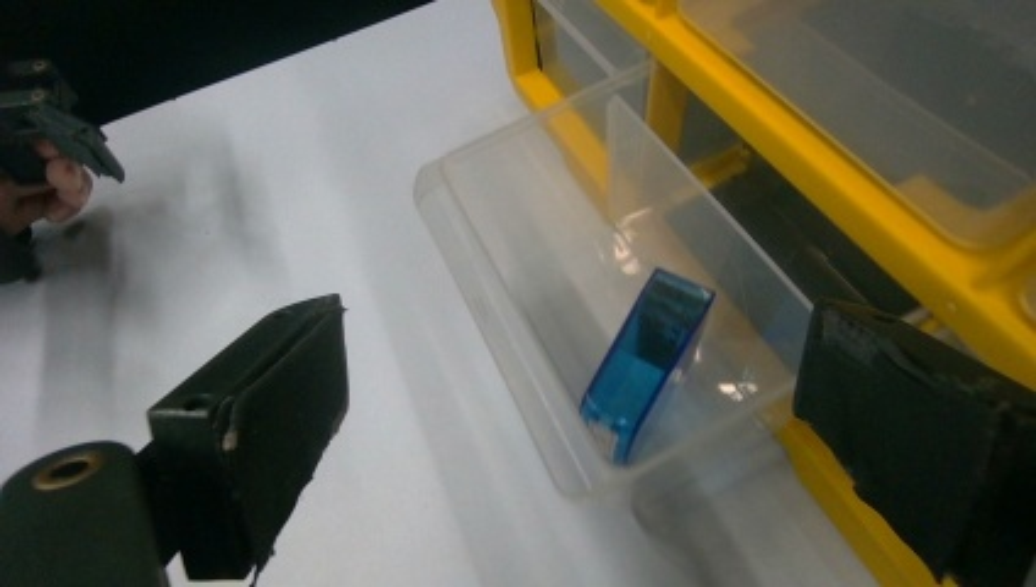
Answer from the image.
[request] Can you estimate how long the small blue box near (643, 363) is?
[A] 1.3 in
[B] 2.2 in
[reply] B
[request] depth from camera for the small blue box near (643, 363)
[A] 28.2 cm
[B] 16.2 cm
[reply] B
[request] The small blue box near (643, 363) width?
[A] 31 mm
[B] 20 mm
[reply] B
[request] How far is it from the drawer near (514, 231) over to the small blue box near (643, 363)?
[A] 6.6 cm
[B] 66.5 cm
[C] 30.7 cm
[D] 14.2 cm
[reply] D
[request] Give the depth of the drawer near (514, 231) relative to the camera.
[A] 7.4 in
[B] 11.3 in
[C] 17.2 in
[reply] B
